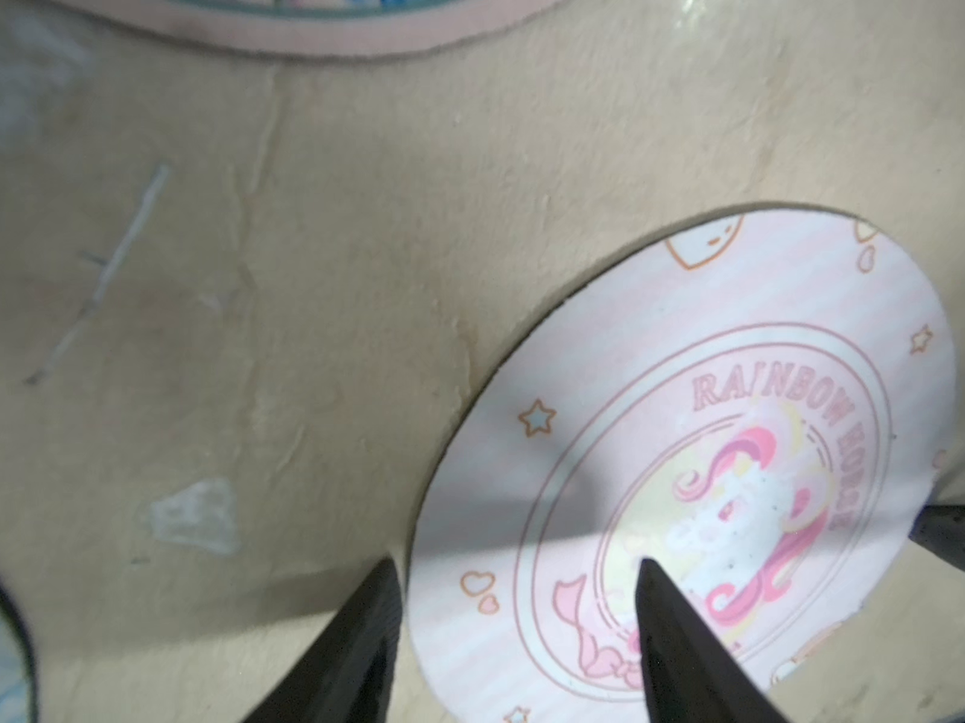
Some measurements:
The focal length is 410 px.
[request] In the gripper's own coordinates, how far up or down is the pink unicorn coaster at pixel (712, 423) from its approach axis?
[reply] up: 1.2 inches
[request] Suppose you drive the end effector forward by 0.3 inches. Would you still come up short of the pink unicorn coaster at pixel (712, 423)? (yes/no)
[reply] yes
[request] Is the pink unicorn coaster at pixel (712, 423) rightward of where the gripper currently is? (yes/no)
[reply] yes
